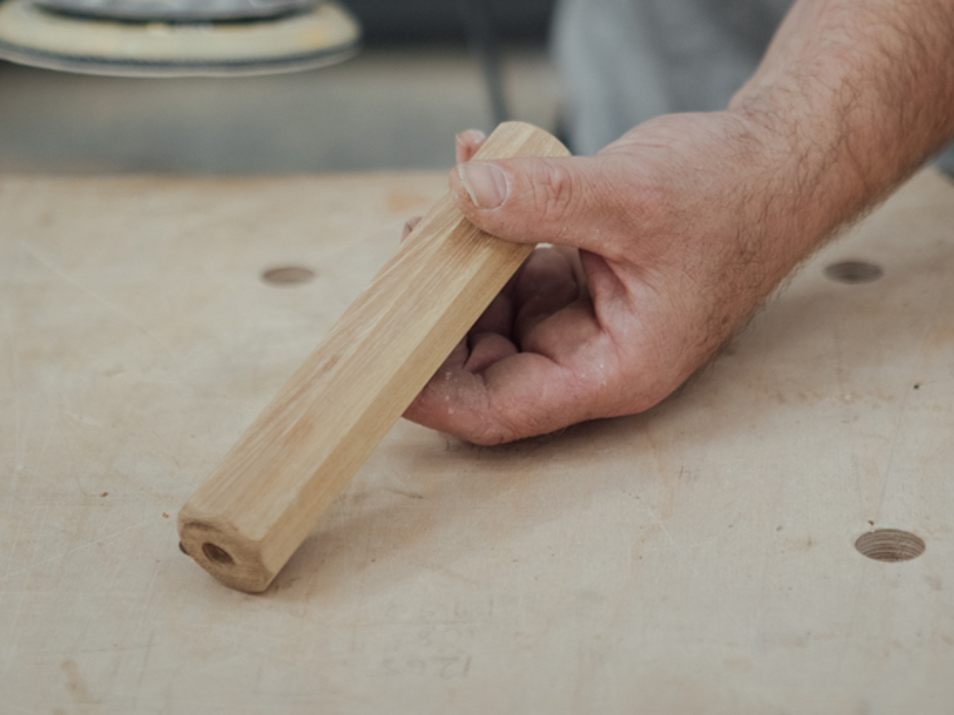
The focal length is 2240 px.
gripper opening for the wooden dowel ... 3 cm
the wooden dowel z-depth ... 70 cm
